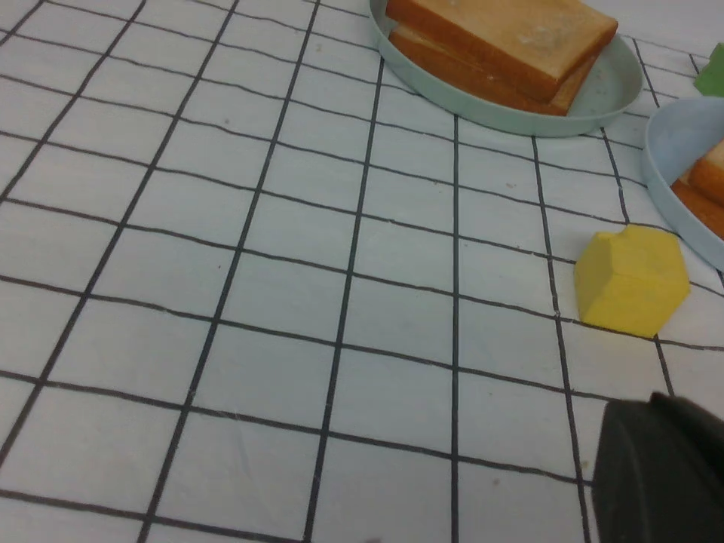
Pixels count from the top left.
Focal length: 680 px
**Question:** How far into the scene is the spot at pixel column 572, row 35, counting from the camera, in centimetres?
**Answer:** 43.2

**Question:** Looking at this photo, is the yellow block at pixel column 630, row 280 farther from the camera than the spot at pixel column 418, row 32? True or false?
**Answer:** false

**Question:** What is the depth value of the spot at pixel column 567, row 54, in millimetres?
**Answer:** 418

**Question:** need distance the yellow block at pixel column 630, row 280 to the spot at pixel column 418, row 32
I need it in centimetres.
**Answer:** 22.4

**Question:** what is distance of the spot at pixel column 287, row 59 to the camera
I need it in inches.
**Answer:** 17.4

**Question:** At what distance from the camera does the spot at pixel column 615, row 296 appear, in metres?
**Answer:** 0.304

